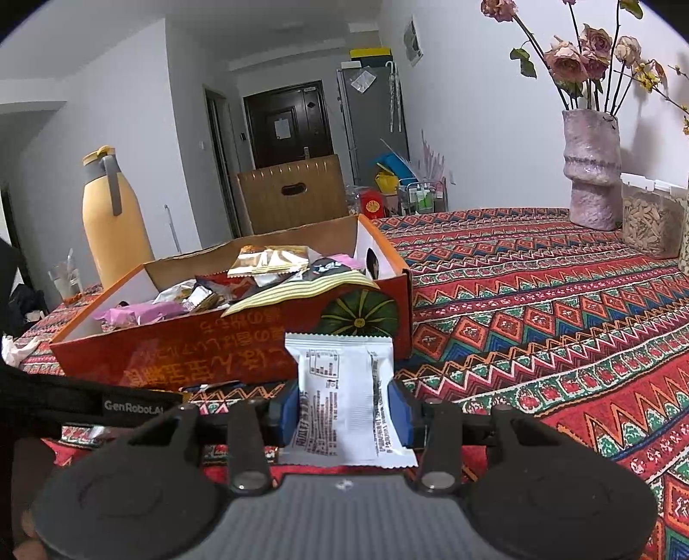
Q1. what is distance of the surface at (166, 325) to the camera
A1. 19.7 cm.

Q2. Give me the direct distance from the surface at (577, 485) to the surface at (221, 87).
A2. 446.1 cm.

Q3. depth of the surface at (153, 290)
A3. 40.4 cm.

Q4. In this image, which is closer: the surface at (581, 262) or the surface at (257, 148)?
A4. The surface at (581, 262).

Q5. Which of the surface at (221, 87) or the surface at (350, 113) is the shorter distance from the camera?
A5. The surface at (350, 113).

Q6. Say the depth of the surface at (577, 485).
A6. 4.4 cm.

